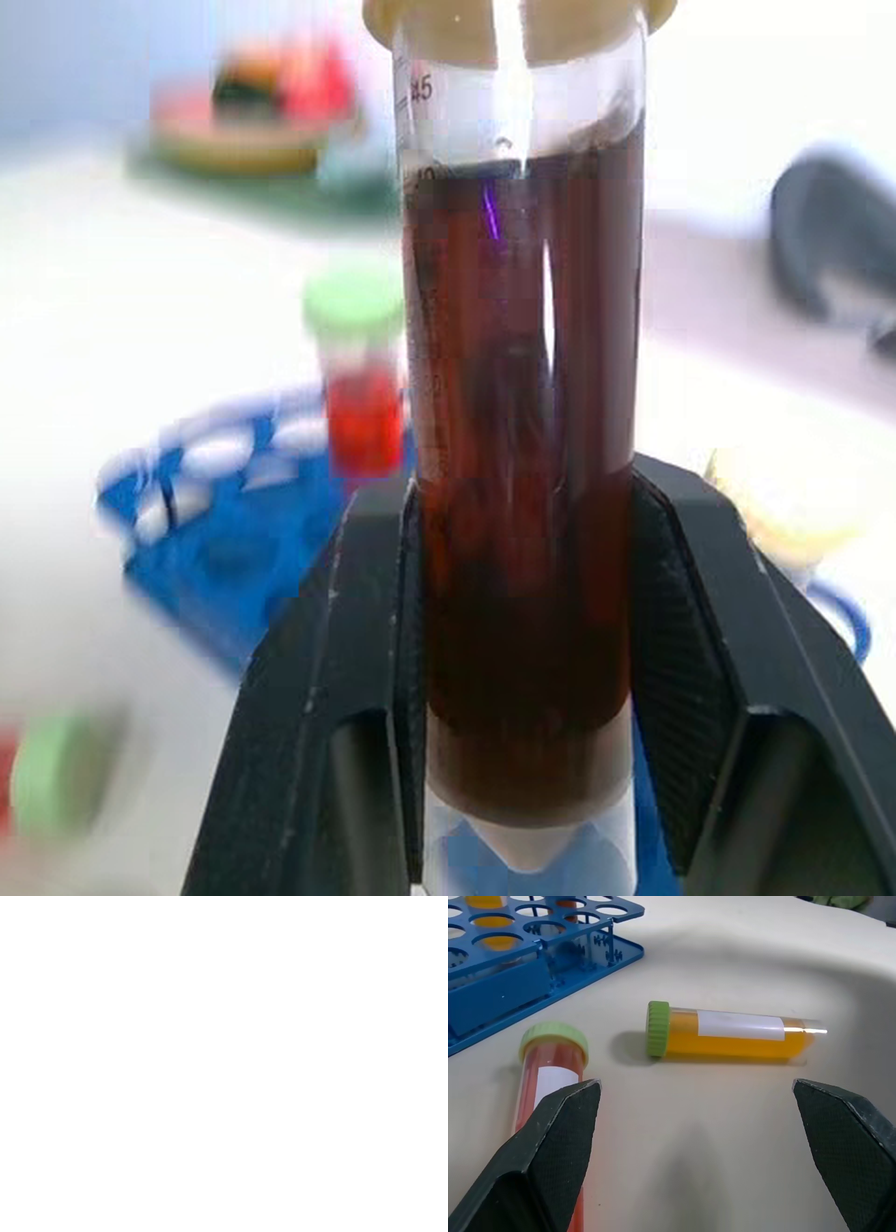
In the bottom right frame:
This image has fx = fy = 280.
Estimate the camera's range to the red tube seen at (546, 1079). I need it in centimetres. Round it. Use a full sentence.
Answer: The range from the camera to the red tube seen at (546, 1079) is 12 centimetres.
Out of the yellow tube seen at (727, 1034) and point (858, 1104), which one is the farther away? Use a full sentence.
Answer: Looking at the yellow tube seen at (727, 1034) and point (858, 1104), the one further back is the yellow tube seen at (727, 1034).
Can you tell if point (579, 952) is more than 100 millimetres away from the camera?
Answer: yes
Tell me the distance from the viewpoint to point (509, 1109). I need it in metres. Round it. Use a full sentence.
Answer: Point (509, 1109) lies at roughly 0.14 metres from the camera.
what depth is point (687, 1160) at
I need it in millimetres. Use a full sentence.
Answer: From the lens, point (687, 1160) is about 130 millimetres away.
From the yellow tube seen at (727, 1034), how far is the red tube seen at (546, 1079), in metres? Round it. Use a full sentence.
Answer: The distance from the yellow tube seen at (727, 1034) to the red tube seen at (546, 1079) is 0.10 metres.
